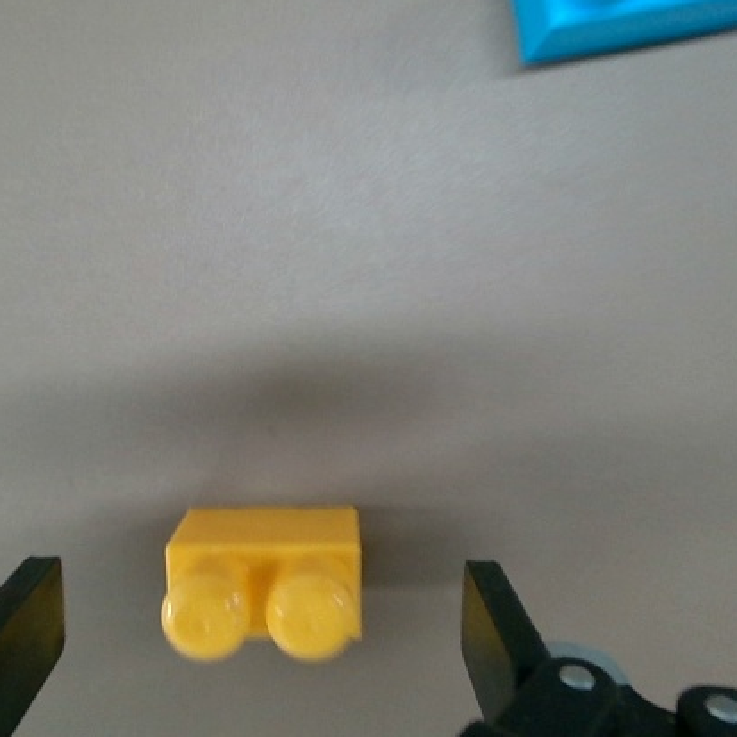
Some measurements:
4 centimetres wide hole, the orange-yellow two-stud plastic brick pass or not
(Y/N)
N
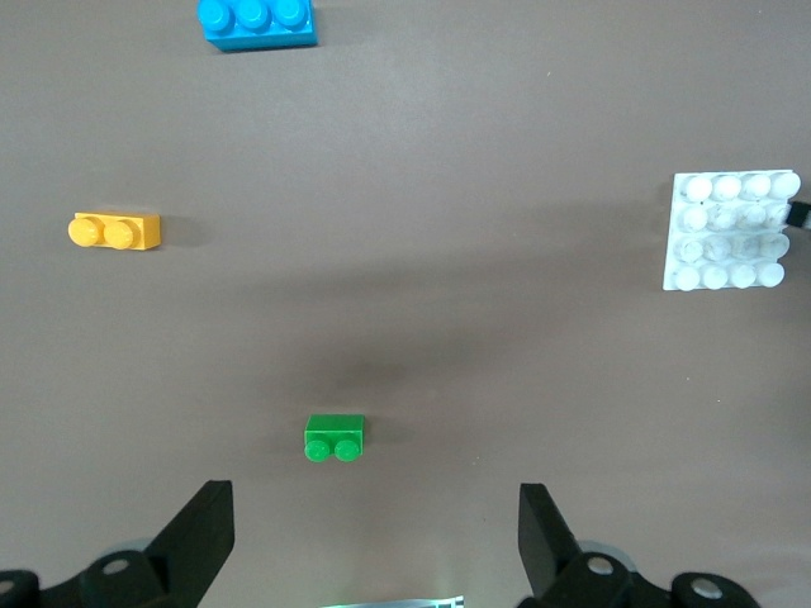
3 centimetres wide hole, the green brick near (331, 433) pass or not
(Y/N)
N
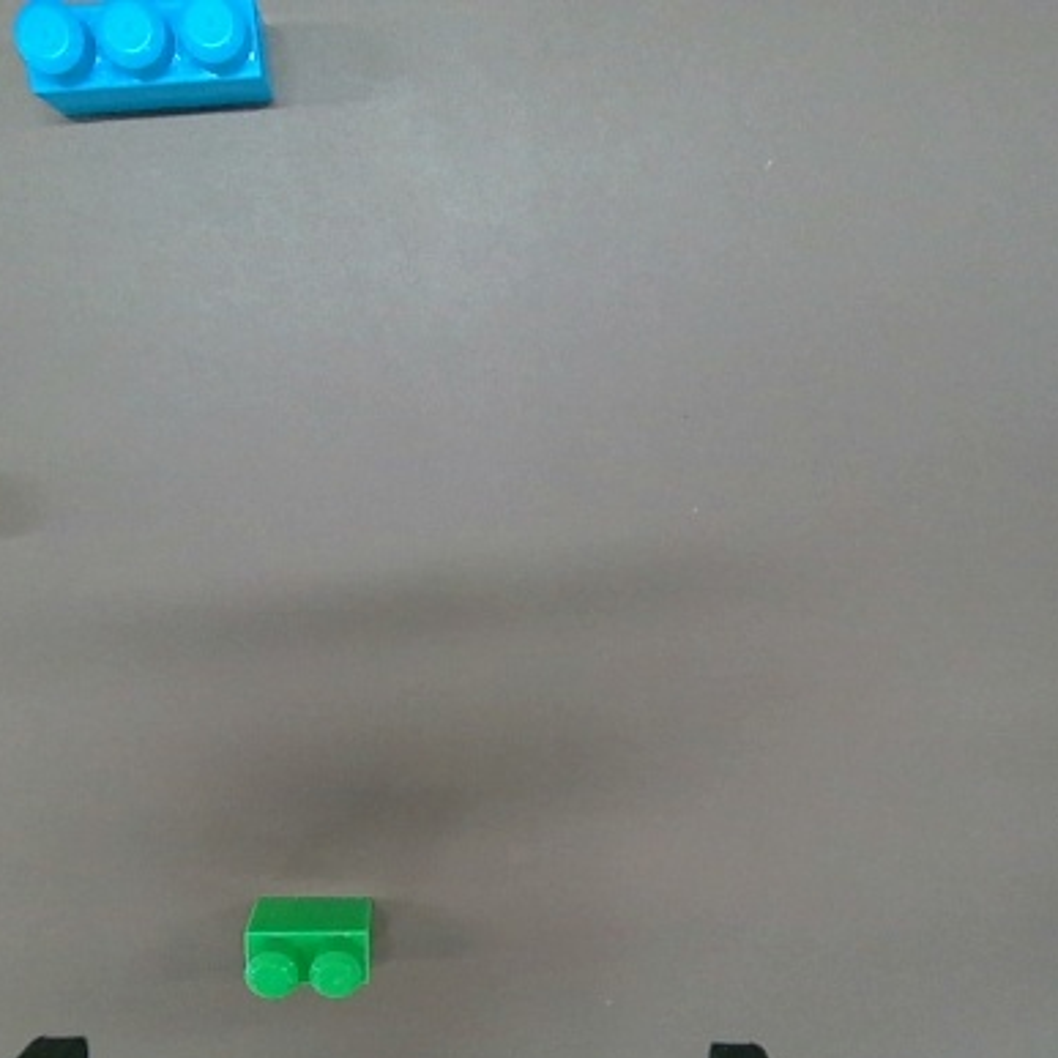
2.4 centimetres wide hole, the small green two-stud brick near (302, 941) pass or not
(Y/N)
N
